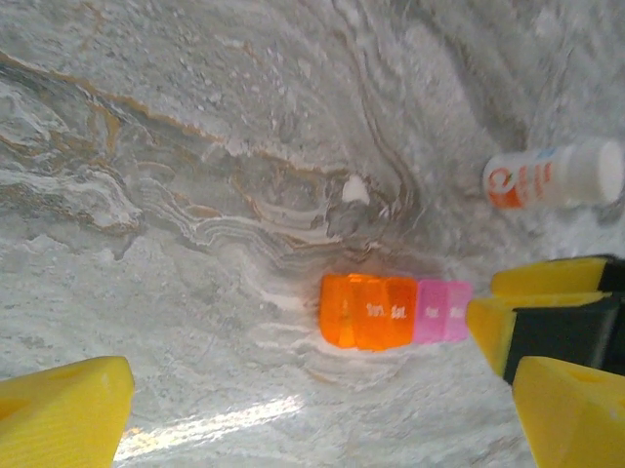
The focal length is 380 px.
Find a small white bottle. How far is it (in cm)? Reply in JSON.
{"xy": [584, 173], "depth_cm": 24.6}
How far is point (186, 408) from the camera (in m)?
0.18
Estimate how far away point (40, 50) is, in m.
0.15
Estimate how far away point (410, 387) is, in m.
0.27
